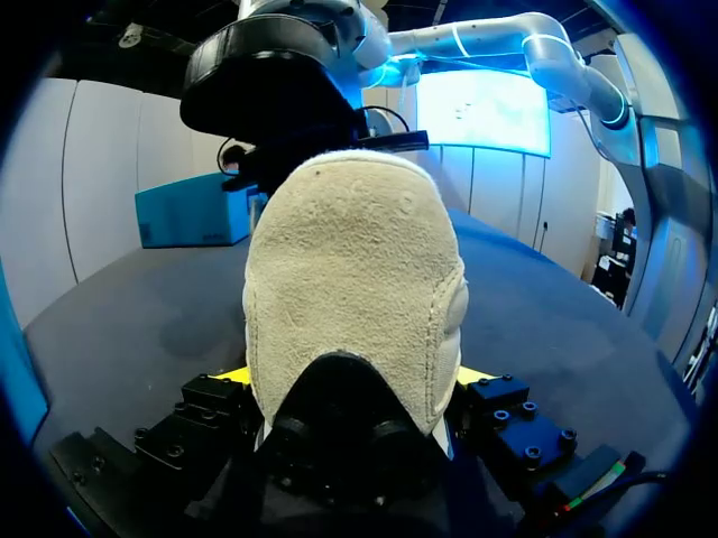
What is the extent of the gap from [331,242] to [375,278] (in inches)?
0.65

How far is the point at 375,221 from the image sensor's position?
6.8 centimetres

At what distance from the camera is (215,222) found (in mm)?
380

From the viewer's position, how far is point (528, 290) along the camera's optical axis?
0.25 m

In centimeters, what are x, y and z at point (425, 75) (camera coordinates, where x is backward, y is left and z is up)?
(-135.5, -55.8, 161.3)

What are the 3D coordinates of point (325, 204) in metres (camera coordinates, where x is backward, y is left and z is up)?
(-0.068, 0.009, 0.021)

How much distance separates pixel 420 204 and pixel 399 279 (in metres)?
0.02

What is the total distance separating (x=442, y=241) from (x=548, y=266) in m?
0.43

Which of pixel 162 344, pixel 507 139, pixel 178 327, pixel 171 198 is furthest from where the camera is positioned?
pixel 507 139

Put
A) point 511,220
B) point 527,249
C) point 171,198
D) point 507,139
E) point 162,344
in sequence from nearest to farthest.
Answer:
point 162,344 < point 171,198 < point 527,249 < point 507,139 < point 511,220

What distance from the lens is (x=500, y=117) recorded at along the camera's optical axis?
1.13m

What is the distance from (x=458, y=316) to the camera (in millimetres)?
76

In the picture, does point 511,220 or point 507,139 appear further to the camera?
point 511,220

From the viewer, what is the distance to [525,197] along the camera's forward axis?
1797 millimetres

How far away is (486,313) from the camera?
0.21 meters

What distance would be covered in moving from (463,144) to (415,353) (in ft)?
5.97

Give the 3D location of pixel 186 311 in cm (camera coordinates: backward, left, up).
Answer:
(-19.4, 17.3, -3.7)

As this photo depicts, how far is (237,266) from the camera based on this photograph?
12.15 inches

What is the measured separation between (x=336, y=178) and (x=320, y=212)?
11mm

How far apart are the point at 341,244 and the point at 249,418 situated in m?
0.08

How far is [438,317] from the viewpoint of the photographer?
2.70 inches

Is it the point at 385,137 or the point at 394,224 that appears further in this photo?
the point at 385,137
